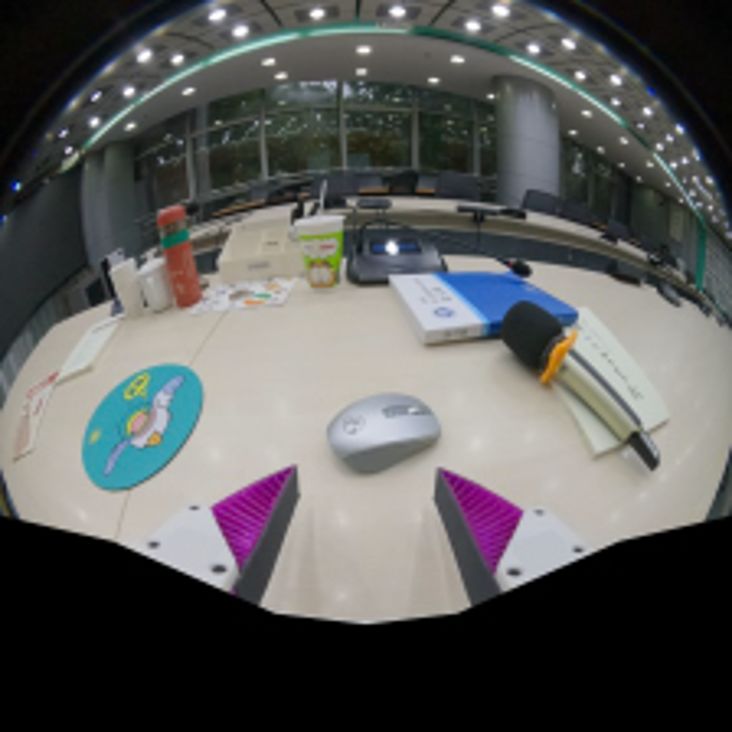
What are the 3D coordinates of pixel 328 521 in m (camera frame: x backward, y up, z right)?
(-0.192, -0.118, -0.029)

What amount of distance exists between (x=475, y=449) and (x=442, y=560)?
0.109m

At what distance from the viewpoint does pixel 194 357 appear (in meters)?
0.370

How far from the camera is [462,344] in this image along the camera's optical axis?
0.373 meters

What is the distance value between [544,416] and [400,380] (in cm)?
16.9

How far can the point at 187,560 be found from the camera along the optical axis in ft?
0.198

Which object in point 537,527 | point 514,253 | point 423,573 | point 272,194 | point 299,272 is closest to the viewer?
point 537,527

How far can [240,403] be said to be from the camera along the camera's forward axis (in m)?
0.296

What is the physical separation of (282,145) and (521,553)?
5459mm

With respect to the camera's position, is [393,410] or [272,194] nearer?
[393,410]

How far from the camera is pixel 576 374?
0.823ft

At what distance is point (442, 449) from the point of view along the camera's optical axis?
0.243m

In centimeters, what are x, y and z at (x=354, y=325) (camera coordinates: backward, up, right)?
(-42.2, 5.9, -1.8)

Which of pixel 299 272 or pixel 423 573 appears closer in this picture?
pixel 423 573

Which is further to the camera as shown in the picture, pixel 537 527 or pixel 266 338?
pixel 266 338

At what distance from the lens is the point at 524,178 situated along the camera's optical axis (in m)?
2.699

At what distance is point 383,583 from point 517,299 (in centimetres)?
44.8

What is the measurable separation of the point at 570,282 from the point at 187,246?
36.78 inches

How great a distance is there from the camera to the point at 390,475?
22.5 cm

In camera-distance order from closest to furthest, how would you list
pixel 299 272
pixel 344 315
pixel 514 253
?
pixel 344 315, pixel 299 272, pixel 514 253

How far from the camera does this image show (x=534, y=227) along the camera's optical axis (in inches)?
58.89

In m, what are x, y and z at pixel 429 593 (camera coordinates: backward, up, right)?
(-0.142, -0.154, 0.043)

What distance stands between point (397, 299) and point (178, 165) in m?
5.586
